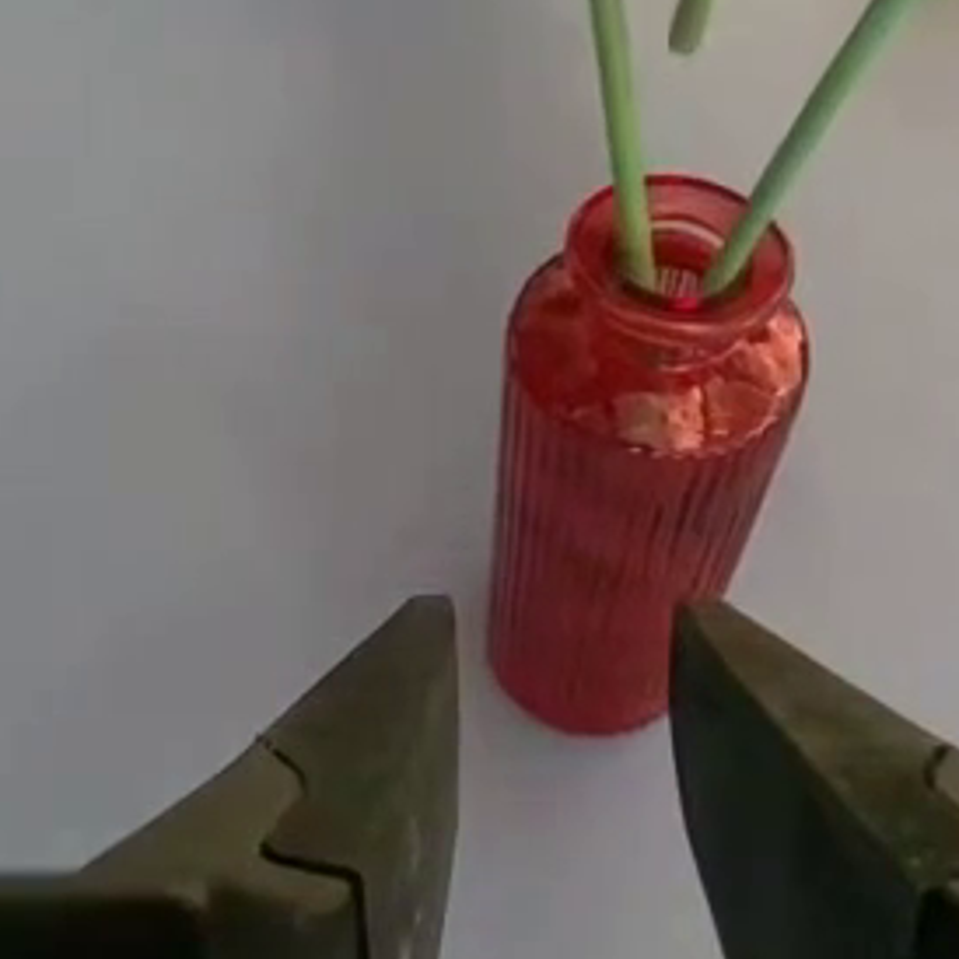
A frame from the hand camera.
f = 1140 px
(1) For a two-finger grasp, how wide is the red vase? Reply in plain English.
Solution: About 0.046 m.
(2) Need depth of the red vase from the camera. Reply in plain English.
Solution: That's 0.174 m.
